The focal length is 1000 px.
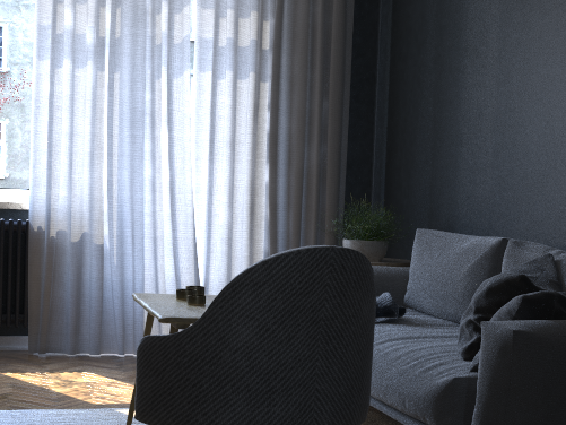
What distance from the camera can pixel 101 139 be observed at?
18.2 ft

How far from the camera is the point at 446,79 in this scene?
5.24 metres

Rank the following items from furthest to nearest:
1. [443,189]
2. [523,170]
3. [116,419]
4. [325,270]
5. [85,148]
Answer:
[85,148], [443,189], [523,170], [116,419], [325,270]

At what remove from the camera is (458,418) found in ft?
9.73

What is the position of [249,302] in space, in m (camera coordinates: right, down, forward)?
(-0.08, 0.21, 2.28)

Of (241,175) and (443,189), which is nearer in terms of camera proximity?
(443,189)

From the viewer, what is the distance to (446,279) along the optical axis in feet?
13.9

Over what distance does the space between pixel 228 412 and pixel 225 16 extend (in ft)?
12.4

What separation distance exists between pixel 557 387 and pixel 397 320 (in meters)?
1.50

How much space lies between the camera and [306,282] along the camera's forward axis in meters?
2.29

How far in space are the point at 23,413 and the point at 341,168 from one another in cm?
263

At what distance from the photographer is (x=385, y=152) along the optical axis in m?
6.04

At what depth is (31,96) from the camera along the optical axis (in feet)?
19.2

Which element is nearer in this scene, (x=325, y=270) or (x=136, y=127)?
(x=325, y=270)

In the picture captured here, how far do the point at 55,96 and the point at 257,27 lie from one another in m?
1.22

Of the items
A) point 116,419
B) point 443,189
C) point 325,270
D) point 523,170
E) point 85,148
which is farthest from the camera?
point 85,148

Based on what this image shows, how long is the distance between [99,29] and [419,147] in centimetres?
188

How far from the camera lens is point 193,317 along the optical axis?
3.03 metres

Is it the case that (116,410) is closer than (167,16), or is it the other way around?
(116,410)

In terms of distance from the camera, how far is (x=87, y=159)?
5579 mm

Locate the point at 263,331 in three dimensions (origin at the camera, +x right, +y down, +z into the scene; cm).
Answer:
(-4, 27, 229)

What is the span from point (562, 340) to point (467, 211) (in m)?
2.26

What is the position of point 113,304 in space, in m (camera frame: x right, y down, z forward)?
(-0.95, 0.52, 5.59)
